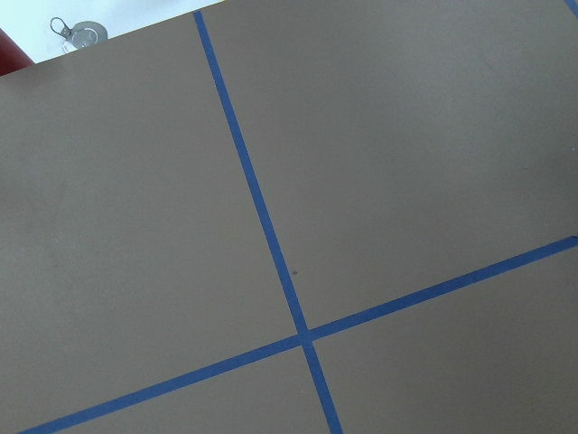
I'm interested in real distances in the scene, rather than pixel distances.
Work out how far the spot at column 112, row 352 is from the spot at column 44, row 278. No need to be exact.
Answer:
Around 11 cm.
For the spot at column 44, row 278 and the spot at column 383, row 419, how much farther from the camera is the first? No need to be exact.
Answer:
Around 6 cm.
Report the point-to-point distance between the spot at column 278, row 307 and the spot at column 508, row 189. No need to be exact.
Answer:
Around 25 cm.
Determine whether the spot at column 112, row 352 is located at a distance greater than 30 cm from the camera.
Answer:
Yes.
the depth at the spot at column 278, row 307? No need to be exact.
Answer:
Around 40 cm.
